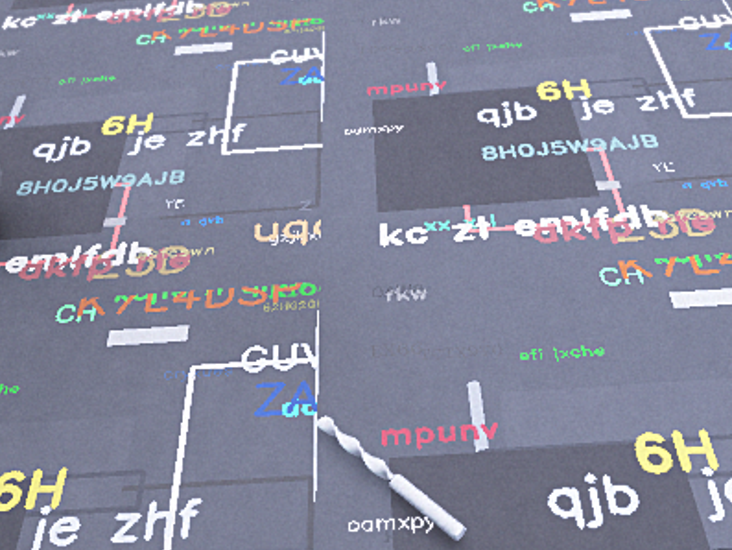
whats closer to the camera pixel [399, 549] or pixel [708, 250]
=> pixel [399, 549]
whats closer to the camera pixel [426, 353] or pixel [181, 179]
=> pixel [426, 353]
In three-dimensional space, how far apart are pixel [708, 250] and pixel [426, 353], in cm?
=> 10.9
